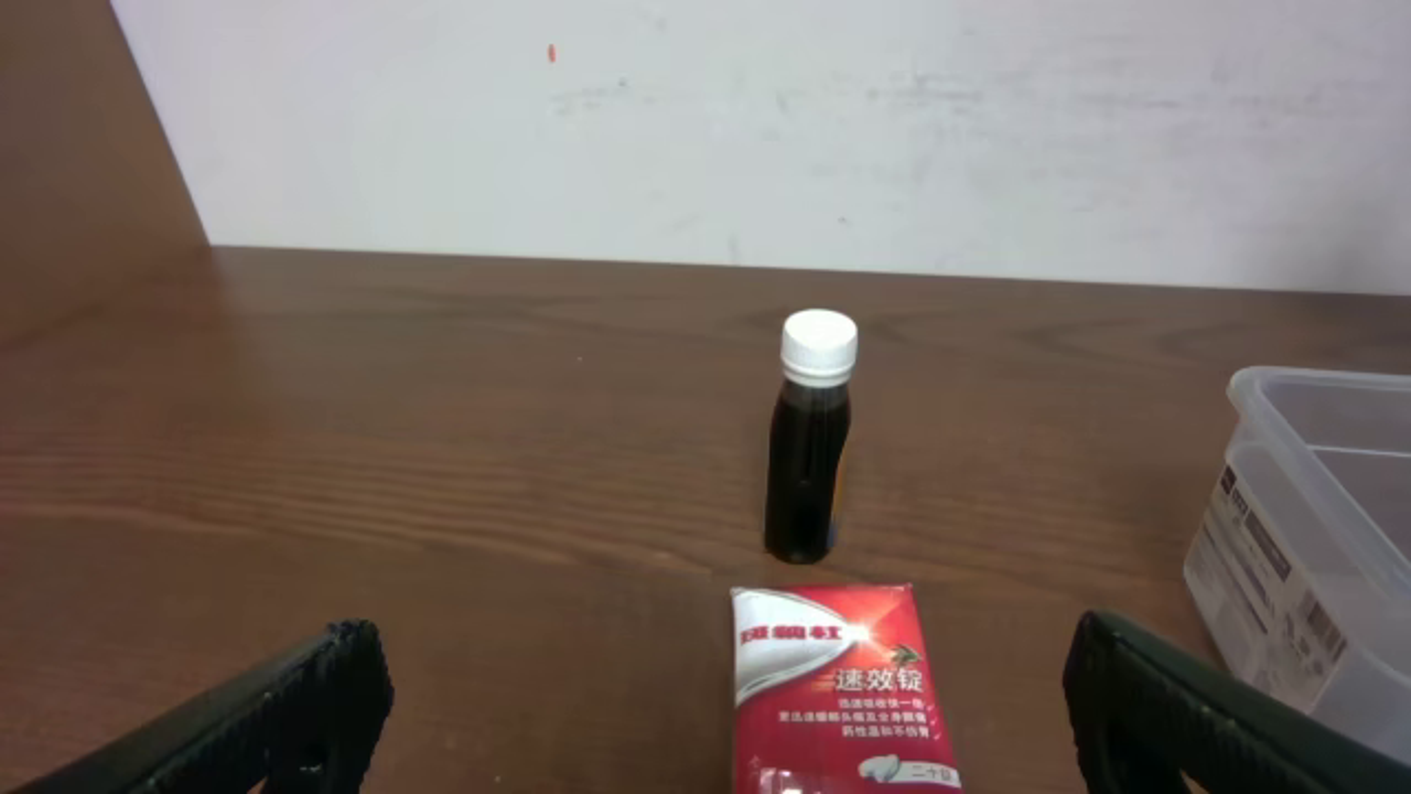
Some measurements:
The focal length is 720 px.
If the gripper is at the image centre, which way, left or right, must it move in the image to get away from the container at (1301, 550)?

Left.

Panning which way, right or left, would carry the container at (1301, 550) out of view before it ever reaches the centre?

Left.

